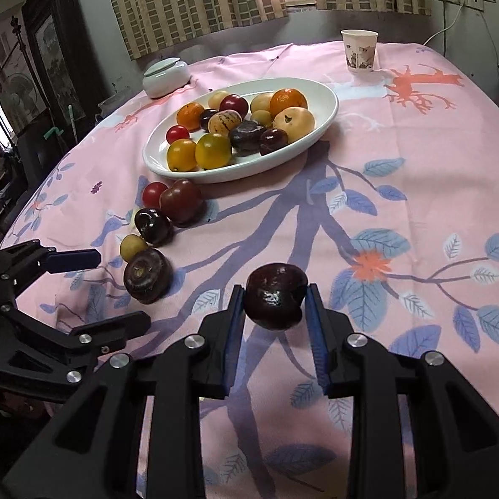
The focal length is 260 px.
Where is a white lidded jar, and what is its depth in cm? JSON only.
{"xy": [165, 77], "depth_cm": 54.8}
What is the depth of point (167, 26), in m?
0.958
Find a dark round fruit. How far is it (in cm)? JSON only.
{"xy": [147, 274], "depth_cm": 17.9}
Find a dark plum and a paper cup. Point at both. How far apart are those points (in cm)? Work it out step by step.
Dark plum: at (276, 296), depth ≈ 11.3 cm
Paper cup: at (359, 51), depth ≈ 38.5 cm
Gap across the image ≈ 39.1 cm
Depth gap = 38.5 - 11.3 = 27.2 cm
Distance = sqrt(gap across the image^2 + depth gap^2) = sqrt(39.1^2 + 27.2^2) = 47.6 cm
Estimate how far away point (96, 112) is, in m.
1.327
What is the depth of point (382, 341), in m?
0.129
